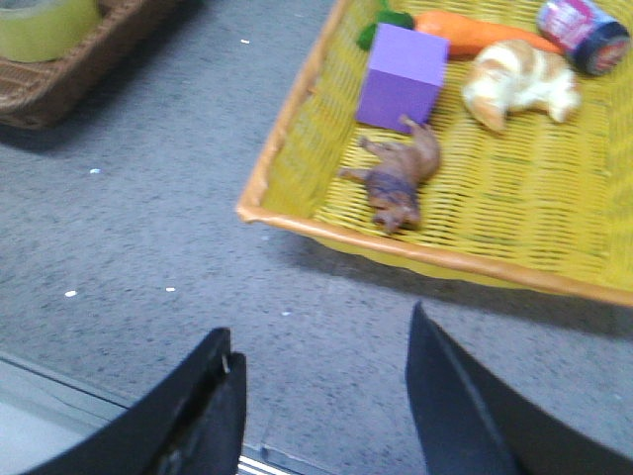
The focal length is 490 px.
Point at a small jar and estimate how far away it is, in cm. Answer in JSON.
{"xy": [594, 40], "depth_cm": 43.1}
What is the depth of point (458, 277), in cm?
31.3
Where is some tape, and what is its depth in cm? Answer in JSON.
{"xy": [41, 30], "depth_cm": 47.3}
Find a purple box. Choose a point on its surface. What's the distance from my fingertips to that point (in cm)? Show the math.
Where the fingertips would meet: pixel (325, 359), depth ≈ 11.7 cm
Purple box: pixel (403, 83), depth ≈ 38.8 cm
Forward = object depth - fingertip depth = 38.8 - 11.7 = 27.1 cm
Right of the fingertips ≈ 6.8 cm
Down from the fingertips ≈ -14.5 cm
Straight-line distance = √(forward² + right² + down²) = √(27.1² + 6.8² + (-14.5)²) = 31.5 cm
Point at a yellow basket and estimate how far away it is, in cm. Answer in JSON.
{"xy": [528, 205], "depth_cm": 38.3}
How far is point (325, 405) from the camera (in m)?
0.310
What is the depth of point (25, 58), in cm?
49.7
